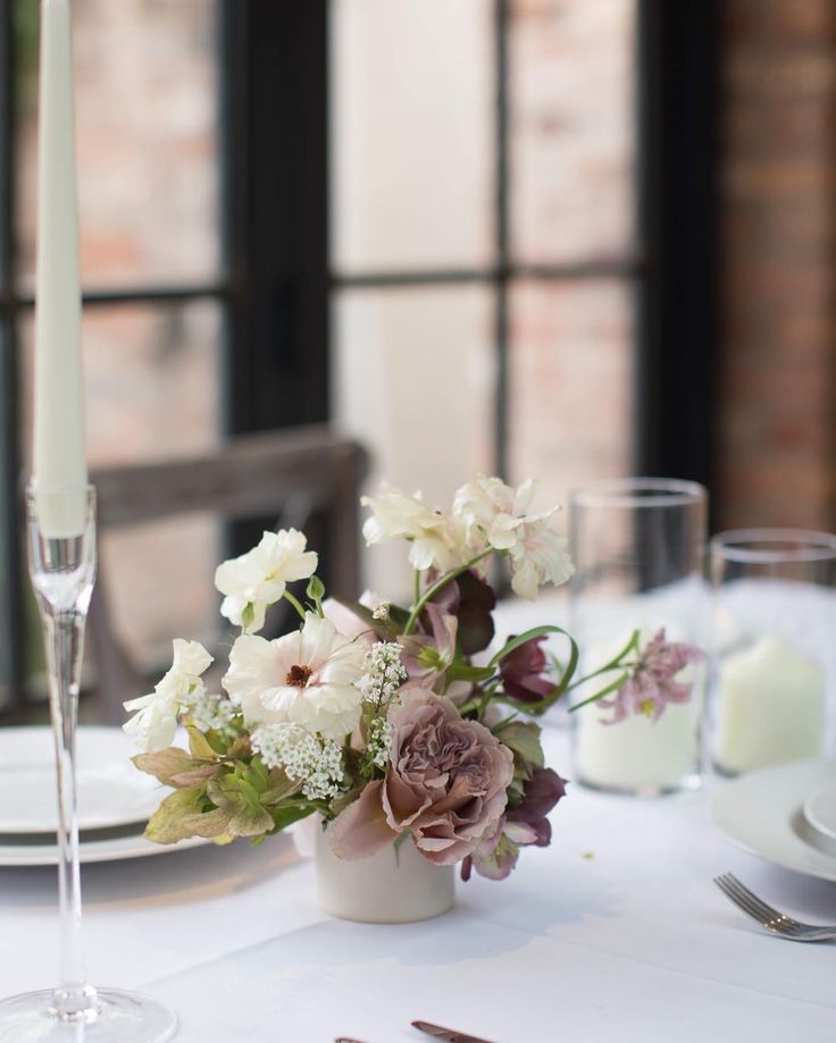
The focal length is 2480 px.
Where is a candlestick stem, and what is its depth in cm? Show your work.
Pixel: (68, 819)
Endpoints: (61, 615), (72, 1017)
Size in the image = sqrt((72 - 61)^2 + (1017 - 615)^2) = 402 px
Actual size ≈ 19.5 cm
Depth = focal length * actual size / size in the image = 2480 * 19.5 / 402 = 120.3 cm
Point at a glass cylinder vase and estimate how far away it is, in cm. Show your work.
Pixel: (645, 605)
Endpoints: (636, 793), (638, 478)
Size in the image = sqrt((638 - 636)^2 + (793 - 478)^2) = 315 px
Actual size ≈ 20.9 cm
Depth = focal length * actual size / size in the image = 2480 * 20.9 / 315 = 164.5 cm
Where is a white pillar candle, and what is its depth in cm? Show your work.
Pixel: (638, 734)
Endpoints: (629, 789), (659, 623)
Size in the image = sqrt((659 - 629)^2 + (789 - 623)^2) = 169 px
Actual size ≈ 11.1 cm
Depth = focal length * actual size / size in the image = 2480 * 11.1 / 169 = 162.9 cm
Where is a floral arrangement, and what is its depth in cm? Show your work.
Pixel: (389, 695)
Endpoints: (139, 767), (661, 631)
Size in the image = sqrt((661 - 139)^2 + (767 - 631)^2) = 539 px
Actual size ≈ 29.4 cm
Depth = focal length * actual size / size in the image = 2480 * 29.4 / 539 = 135.3 cm
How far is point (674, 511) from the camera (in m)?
1.647
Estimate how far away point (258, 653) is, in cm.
134.0
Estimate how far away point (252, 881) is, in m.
1.477
